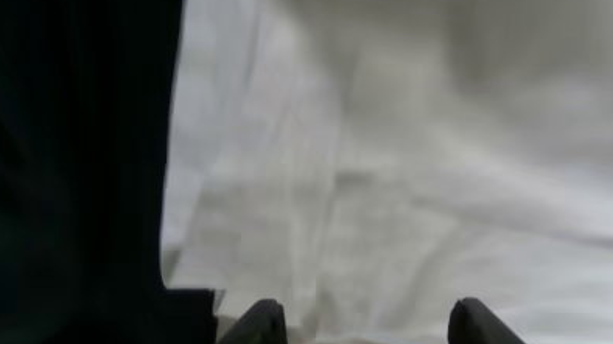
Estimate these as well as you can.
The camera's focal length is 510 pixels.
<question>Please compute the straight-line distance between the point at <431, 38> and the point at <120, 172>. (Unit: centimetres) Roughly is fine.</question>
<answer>Best guess: 10 centimetres.</answer>
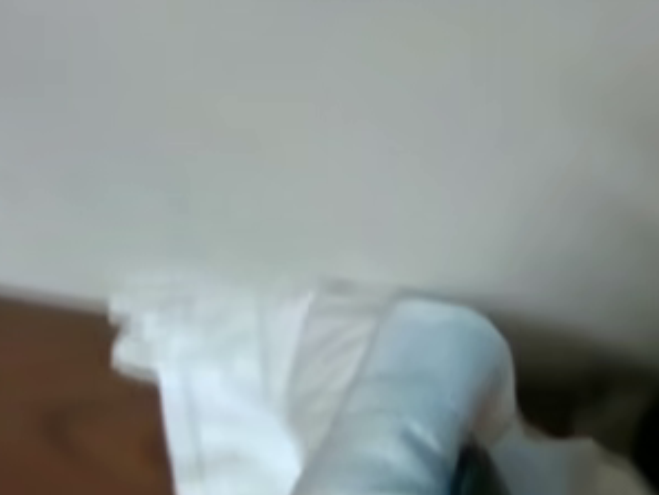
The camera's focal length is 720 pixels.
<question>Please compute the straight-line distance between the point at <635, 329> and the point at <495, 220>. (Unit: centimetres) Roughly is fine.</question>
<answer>Best guess: 14 centimetres.</answer>
